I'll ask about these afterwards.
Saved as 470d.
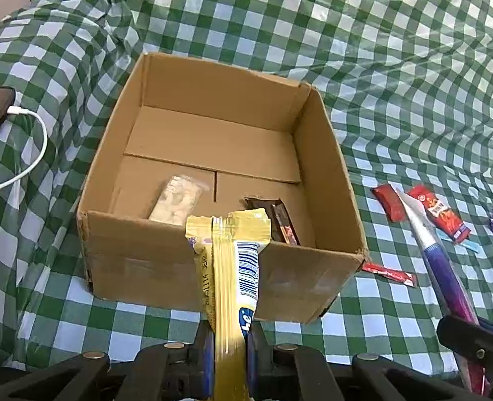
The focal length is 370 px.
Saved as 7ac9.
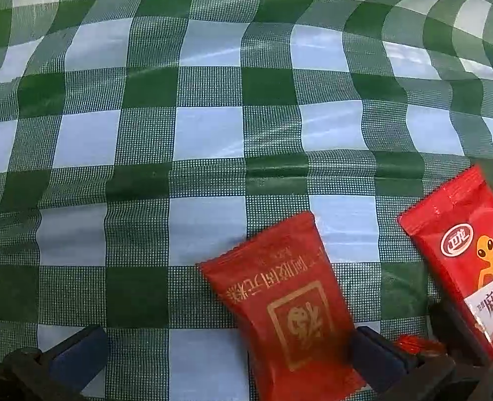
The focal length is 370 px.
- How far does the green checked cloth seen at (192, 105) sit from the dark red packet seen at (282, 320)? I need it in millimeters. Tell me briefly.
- approx 106 millimeters
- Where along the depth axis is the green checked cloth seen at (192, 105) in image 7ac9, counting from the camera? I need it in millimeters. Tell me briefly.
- The depth is 173 millimeters.
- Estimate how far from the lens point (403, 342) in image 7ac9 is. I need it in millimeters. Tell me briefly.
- About 140 millimeters from the camera.
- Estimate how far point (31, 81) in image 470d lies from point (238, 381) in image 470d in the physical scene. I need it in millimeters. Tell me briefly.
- Close to 428 millimeters.
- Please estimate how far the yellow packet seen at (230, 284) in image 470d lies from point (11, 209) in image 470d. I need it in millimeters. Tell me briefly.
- Looks like 288 millimeters.
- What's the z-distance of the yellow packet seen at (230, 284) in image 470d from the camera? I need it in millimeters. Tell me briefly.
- Around 144 millimeters.
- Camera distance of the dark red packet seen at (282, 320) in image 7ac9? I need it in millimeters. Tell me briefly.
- 136 millimeters from the camera.
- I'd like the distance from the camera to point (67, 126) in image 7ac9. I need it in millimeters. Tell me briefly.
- It's 166 millimeters away.
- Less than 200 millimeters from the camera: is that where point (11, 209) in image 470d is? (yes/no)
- No.
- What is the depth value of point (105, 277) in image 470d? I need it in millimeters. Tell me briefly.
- It's roughly 343 millimeters from the lens.
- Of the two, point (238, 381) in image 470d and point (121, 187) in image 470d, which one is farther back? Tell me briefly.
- The farther one is point (121, 187) in image 470d.
